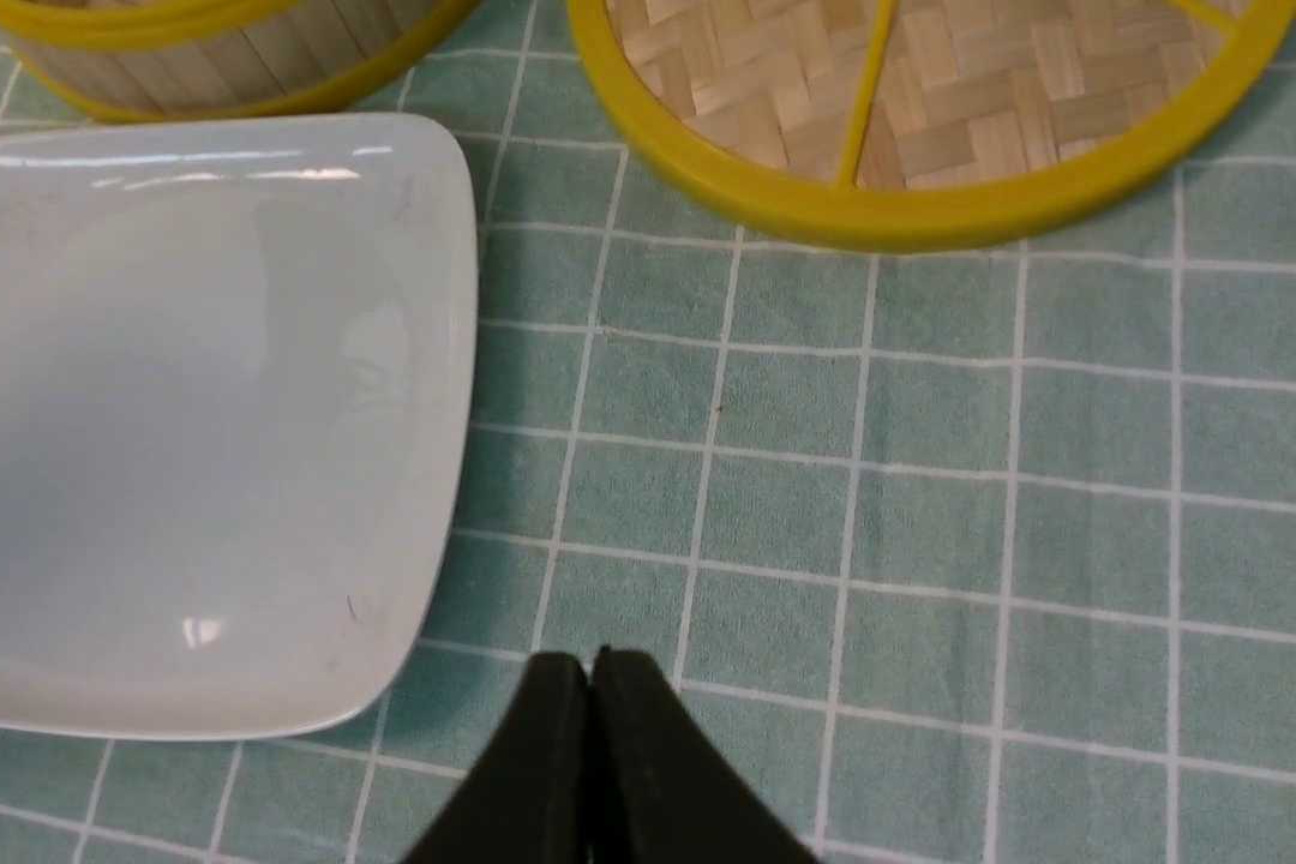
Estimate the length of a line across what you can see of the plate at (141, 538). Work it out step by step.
True size: about 23.7 cm
Opposite edges: (112, 736), (185, 125)
Apparent size = sqrt((185 - 112)^2 + (736 - 125)^2) = 615 px
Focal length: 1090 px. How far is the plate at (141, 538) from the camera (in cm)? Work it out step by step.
Depth = focal length * true size / apparent size = 1090 * 23.7 / 615 = 42.0 cm
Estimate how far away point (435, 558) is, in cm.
35.6
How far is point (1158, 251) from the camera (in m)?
0.36
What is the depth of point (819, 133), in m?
0.38
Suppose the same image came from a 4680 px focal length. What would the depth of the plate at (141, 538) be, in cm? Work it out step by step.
Depth = focal length * true size / apparent size = 4680 * 23.7 / 615 = 180.4 cm
